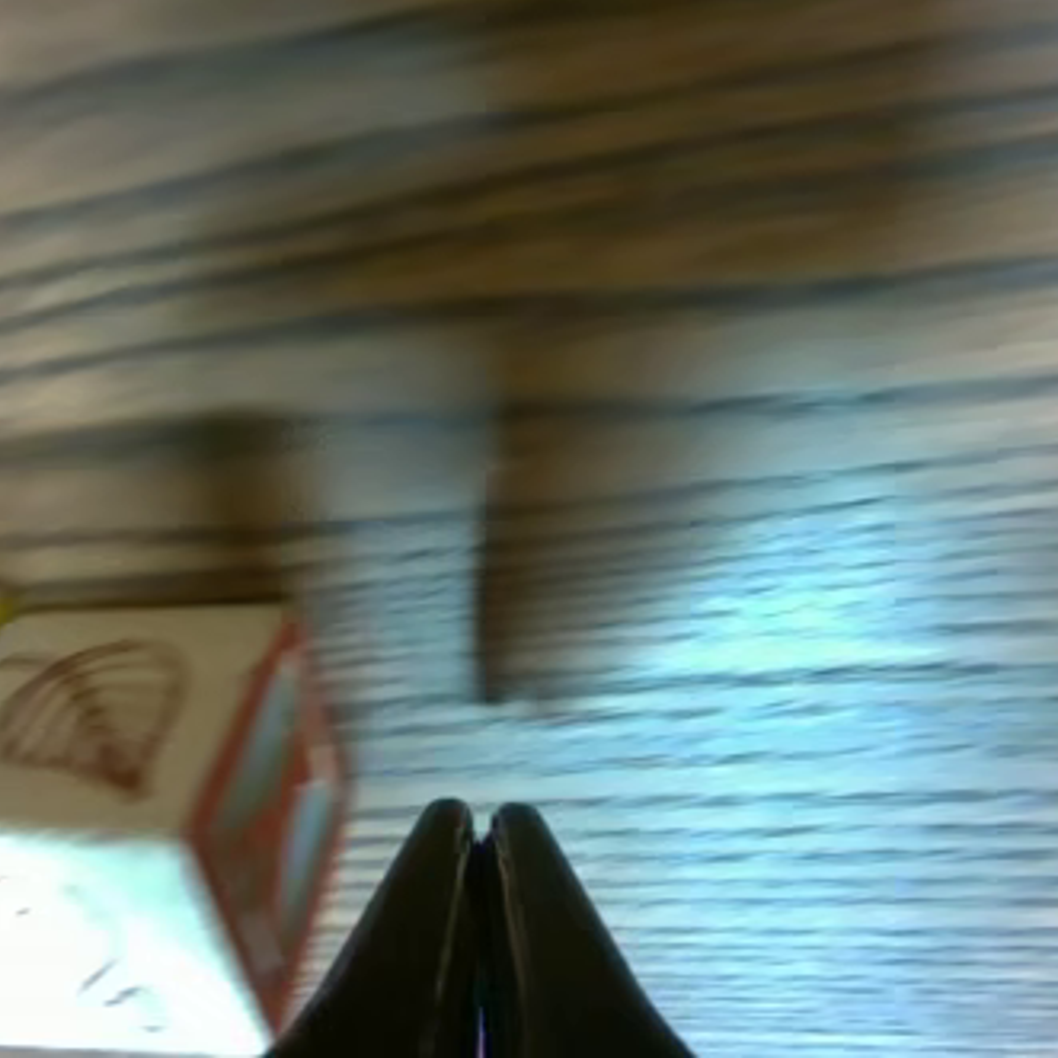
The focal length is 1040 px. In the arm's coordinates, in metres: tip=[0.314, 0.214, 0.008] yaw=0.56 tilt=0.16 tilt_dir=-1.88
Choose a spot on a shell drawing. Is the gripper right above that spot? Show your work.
Shell drawing: at (119, 720)
Where the gripper would land: (493, 741)
Gap right in the image ≈ -0.031 m
Gap up in the image ≈ 0.014 m
Image right, in the arm's axes = (cos(yaw), sin(yaw)) = (cos(0.56), sin(0.56)) = (0.847, 0.531)
Image up, in the arm's axes = (-sin(yaw), cos(yaw)) = (-0.531, 0.847)
Move = gap right × image right + gap up × image up = -0.031 × (0.847, 0.531) + 0.014 × (-0.531, 0.847) = (-0.034, -0.005) m
Goal = tip + move = (0.314, 0.214) + (-0.034, -0.005) = (0.280, 0.209) m
Distance to move = √((-0.034)² + (-0.005)²) = 0.034 m
Lined up (within 0.02 m)? 0.034 ≥ 0.02, so no
